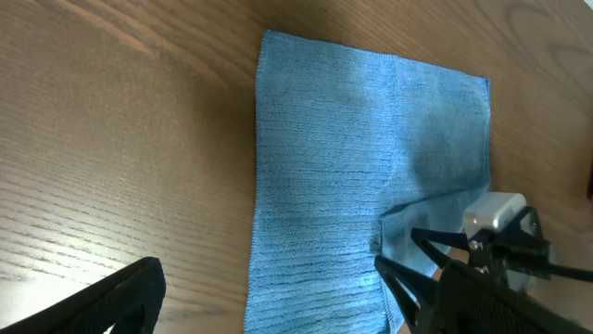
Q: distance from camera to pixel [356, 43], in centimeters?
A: About 30.4 cm.
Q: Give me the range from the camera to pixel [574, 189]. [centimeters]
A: About 46.5 cm.
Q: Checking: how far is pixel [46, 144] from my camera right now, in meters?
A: About 0.209 m.
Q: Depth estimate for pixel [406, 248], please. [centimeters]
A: About 33.2 cm.
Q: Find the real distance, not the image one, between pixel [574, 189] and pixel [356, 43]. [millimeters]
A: About 436 mm.
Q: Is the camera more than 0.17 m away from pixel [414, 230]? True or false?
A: True.
